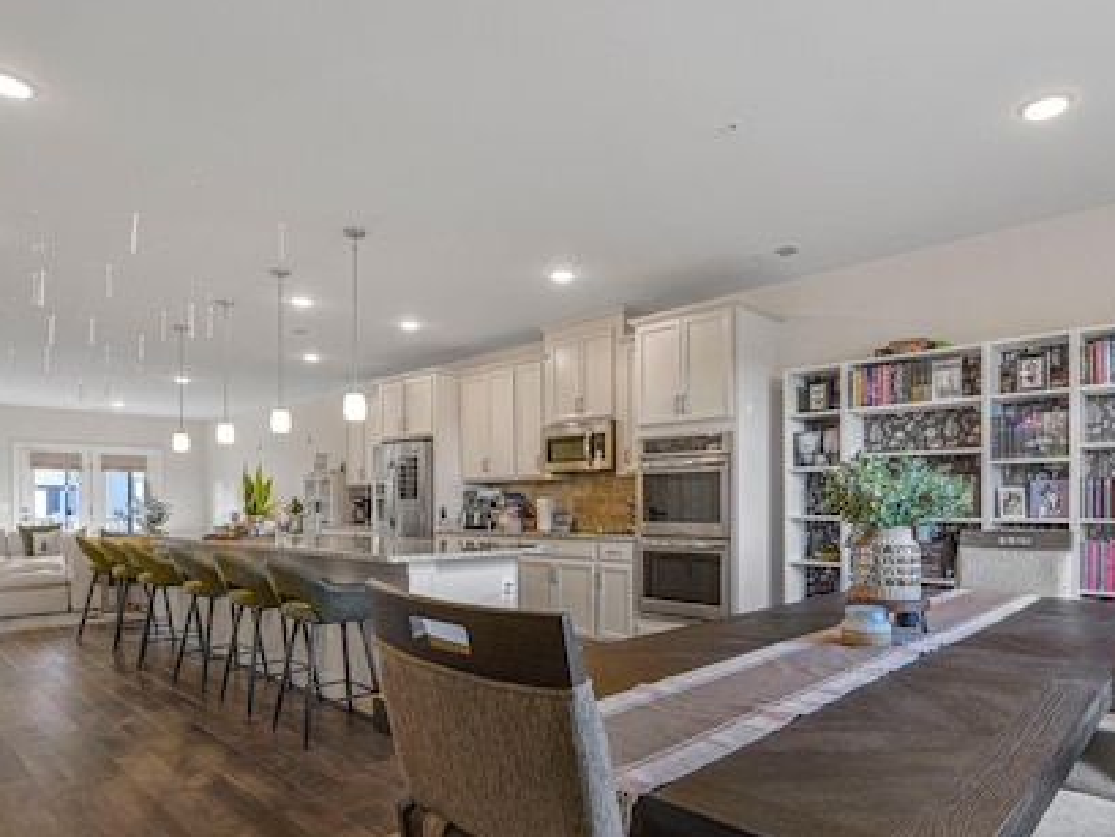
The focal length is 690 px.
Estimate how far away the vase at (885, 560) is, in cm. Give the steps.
Endpoints: (890, 526), (890, 603)
Physical size ~ 20.3 cm
Apparent size = 603 - 526 = 77 px
Depth = focal length * physical size / apparent size = 690 * 20.3 / 77 = 181.9 cm
